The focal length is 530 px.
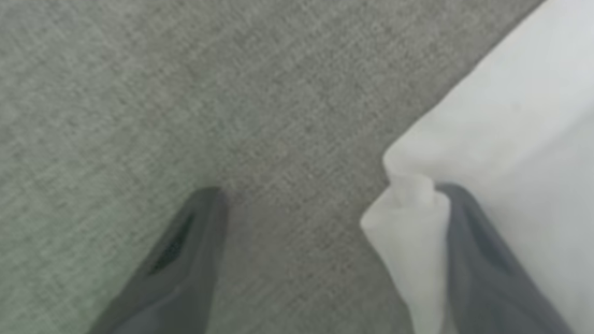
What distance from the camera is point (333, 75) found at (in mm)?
108

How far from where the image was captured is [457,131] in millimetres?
103

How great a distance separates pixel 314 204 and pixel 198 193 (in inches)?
0.91

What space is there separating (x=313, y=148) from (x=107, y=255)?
0.149ft

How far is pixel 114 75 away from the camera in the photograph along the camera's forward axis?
10.8 cm

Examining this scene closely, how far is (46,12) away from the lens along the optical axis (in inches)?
4.26

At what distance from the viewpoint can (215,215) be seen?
3.81 inches

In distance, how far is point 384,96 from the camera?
107mm

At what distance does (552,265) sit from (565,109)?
0.03m

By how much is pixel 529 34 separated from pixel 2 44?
106 millimetres

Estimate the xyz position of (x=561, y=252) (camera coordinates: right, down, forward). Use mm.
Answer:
(50, 16, 96)

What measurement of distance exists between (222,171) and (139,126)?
0.062 feet

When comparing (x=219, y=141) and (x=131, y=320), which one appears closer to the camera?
(x=131, y=320)

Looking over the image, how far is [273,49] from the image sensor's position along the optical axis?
0.11 metres

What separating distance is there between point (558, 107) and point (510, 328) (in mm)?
49

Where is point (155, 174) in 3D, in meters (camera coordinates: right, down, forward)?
(-0.028, 0.001, 0.108)

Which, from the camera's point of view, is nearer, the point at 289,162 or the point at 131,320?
the point at 131,320

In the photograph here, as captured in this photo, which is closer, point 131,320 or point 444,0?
point 131,320

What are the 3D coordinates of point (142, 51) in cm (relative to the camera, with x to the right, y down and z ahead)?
(-3.1, -2.3, 10.8)

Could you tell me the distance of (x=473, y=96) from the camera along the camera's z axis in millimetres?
103

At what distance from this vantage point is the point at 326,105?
108mm
